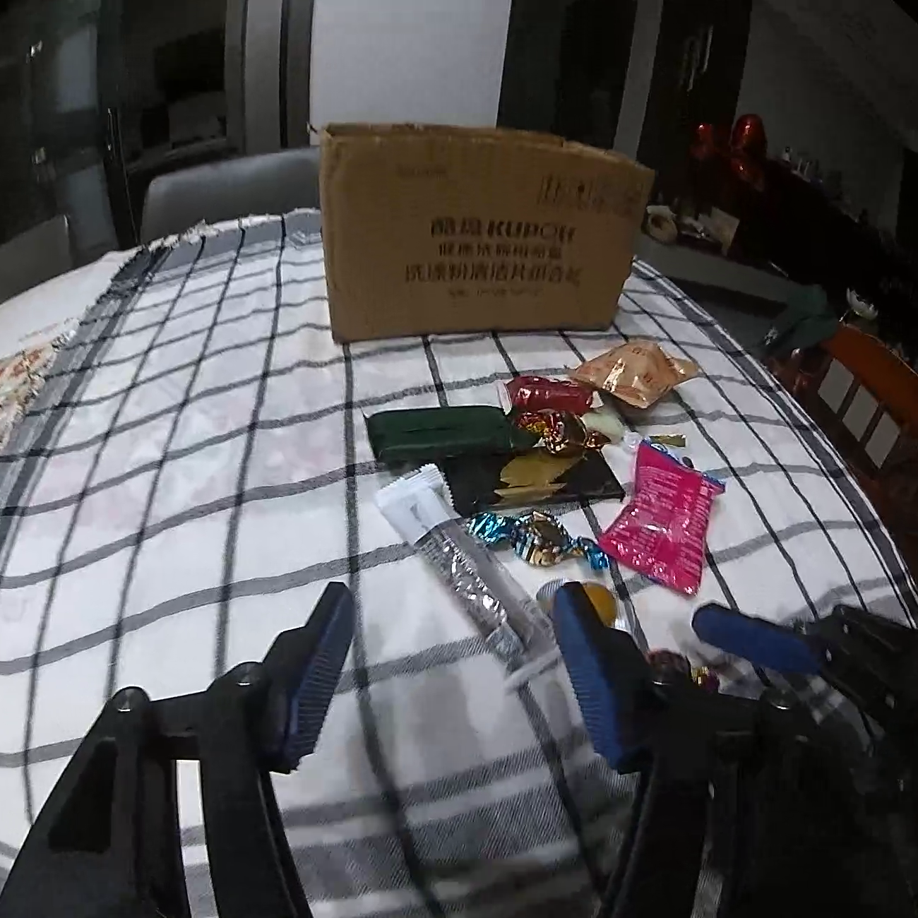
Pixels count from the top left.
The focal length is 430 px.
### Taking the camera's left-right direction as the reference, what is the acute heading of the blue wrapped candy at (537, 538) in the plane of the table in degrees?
16

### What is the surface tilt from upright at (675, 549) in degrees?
54

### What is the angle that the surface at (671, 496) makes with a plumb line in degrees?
78

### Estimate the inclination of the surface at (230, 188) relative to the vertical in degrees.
32

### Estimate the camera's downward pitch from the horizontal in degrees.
47

